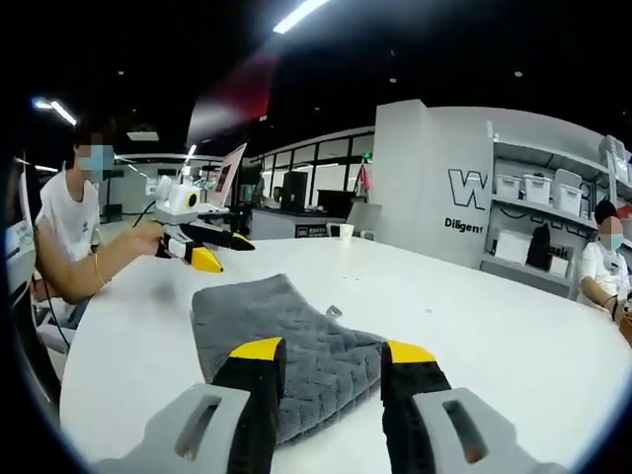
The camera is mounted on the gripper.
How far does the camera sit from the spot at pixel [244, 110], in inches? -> 21.8in.
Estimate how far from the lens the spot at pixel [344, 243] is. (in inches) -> 39.9in.
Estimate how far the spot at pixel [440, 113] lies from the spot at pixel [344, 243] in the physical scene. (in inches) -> 104.3in.
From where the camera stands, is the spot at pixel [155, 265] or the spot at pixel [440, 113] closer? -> The spot at pixel [155, 265].
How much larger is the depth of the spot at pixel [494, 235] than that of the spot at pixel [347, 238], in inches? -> 31.2in.
